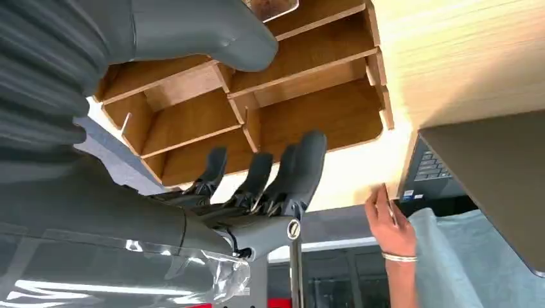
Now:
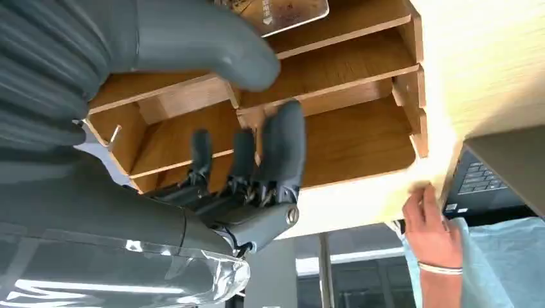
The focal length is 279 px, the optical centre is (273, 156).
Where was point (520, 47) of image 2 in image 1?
[464, 46]
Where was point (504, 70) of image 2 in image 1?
[451, 66]
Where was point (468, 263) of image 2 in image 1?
[419, 243]
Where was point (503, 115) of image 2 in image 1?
[452, 108]
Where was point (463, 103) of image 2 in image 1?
[417, 94]
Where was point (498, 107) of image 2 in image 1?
[447, 100]
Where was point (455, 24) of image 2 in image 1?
[409, 20]
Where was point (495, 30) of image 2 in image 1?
[443, 28]
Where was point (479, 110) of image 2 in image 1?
[431, 102]
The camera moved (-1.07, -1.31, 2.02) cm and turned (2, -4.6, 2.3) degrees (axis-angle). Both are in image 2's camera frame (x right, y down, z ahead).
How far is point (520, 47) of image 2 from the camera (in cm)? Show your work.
Same point in image 1: (464, 46)
Lens distortion: small
Without the rotation = (464, 46) rotated by (-2, 4.6, -2.3) degrees = (491, 43)
Disparity in x = 491 − 520 = -29 px
Pixels from centre = 491 − 273 = 218 px
Depth = (focal length × move right − pixels from centre × move ahead) / disparity = (279 × (-1.07) − 218 × 2.02) / (-29) = (-298.53 − 440.36) / (-29) = -738.89 / (-29) = 25.5 cm
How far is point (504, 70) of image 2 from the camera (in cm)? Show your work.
Same point in image 1: (451, 66)
Lens distortion: small
Without the rotation = (451, 66) rotated by (-2, 4.6, -2.3) degrees = (478, 64)
Disparity in x = 478 − 504 = -26 px
Pixels from centre = 478 − 273 = 205 px
Depth = (focal length × move right − pixels from centre × move ahead) / disparity = (279 × (-1.07) − 205 × 2.02) / (-26) = (-298.53 − 414.1) / (-26) = -712.63 / (-26) = 27.4 cm
